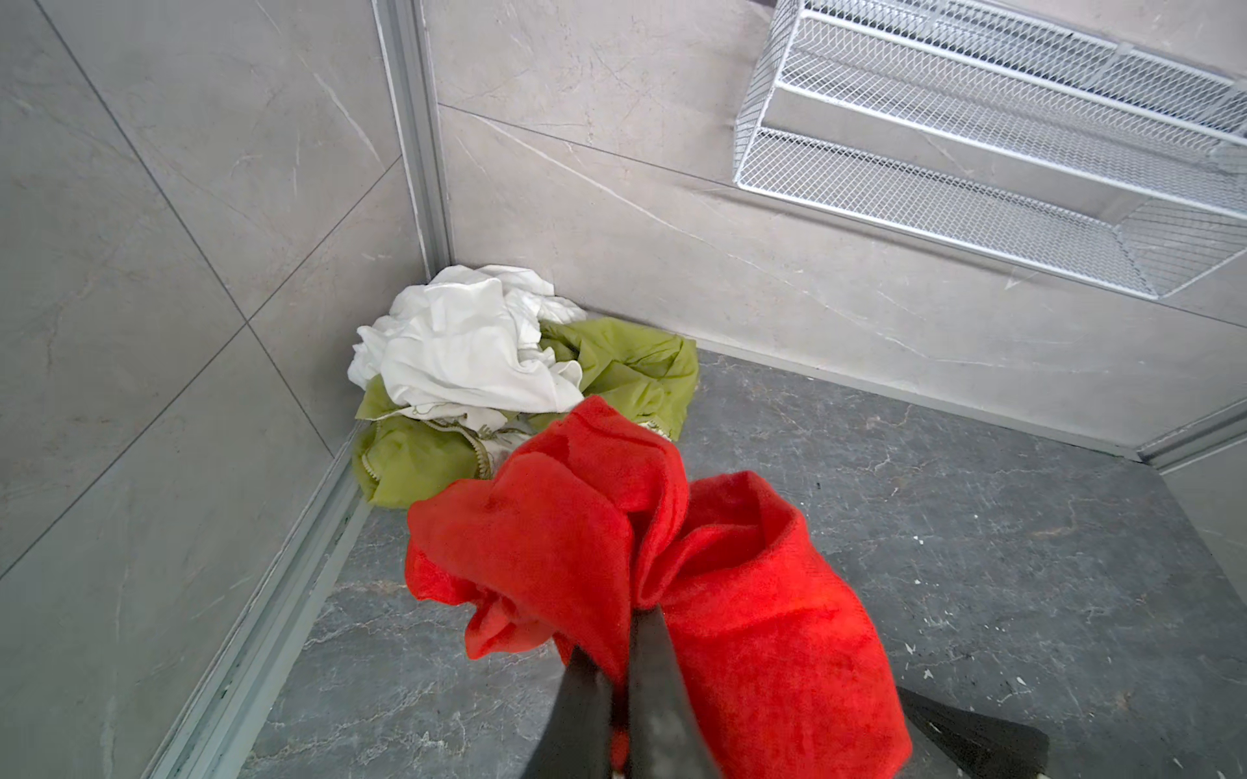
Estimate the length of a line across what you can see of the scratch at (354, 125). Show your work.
Real size ≈ 10.0 cm
Endpoints: (314, 72), (380, 159)
Size in pixels = sqrt((380 - 314)^2 + (159 - 72)^2) = 109 px
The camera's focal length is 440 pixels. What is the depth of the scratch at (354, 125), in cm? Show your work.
Depth = focal length * real size / size in pixels = 440 * 10.0 / 109 = 40.4 cm
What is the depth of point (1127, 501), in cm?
64.5
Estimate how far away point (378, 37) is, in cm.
42.6
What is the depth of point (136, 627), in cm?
31.7
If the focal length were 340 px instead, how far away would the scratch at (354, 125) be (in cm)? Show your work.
Depth = focal length * real size / size in pixels = 340 * 10.0 / 109 = 31.2 cm
